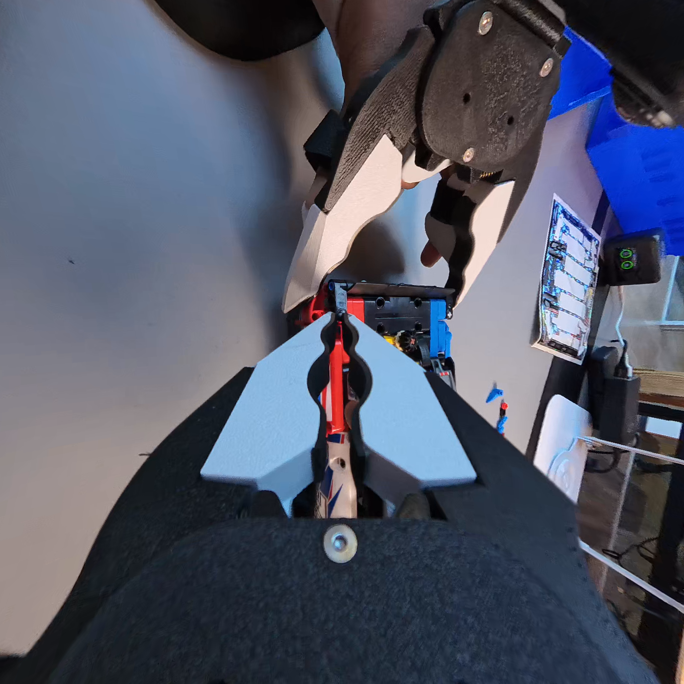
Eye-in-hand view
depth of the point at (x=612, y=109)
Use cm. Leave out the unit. 38.2
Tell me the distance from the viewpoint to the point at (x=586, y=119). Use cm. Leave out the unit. 39.9
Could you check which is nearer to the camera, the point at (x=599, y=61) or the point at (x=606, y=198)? point at (x=599, y=61)
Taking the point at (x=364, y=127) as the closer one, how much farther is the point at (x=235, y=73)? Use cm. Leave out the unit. 5.4
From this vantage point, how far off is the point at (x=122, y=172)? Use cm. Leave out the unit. 14.6
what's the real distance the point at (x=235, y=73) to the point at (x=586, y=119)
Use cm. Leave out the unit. 48.7
